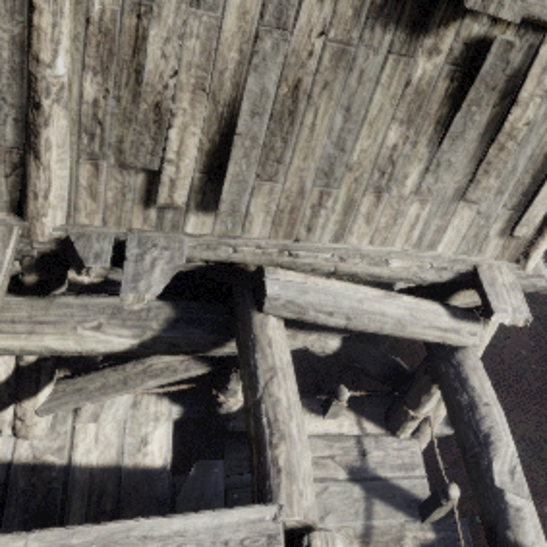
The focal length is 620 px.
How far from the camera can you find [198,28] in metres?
4.06

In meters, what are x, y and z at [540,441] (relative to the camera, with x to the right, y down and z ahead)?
(4.85, 3.00, 11.06)

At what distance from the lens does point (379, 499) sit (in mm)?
7909

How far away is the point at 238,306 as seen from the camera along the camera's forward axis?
5582mm

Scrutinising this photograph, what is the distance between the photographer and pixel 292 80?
14.5 ft

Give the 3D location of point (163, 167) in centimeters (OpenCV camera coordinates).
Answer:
(-81, -83, 483)

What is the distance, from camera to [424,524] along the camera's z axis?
25.8 feet

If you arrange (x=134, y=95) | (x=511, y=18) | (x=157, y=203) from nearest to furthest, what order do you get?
(x=511, y=18) → (x=134, y=95) → (x=157, y=203)

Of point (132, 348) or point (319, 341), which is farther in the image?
point (319, 341)

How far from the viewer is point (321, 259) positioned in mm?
5815

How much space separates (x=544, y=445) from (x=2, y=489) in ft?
28.0

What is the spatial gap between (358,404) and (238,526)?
14.9ft

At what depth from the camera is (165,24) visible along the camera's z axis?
13.2 feet

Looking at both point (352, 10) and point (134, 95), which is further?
point (134, 95)

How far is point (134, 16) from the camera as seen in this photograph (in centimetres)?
402

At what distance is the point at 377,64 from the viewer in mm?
4383

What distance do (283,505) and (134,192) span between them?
8.38 feet

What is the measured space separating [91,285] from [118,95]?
193 inches

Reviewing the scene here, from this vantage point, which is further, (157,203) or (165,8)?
(157,203)

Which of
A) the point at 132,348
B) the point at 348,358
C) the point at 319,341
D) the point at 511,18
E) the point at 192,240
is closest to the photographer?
the point at 511,18

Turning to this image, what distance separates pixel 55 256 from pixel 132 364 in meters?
1.82

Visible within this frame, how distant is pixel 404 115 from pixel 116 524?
337 cm

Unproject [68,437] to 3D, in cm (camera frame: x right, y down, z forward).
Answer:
(-209, 167, 738)
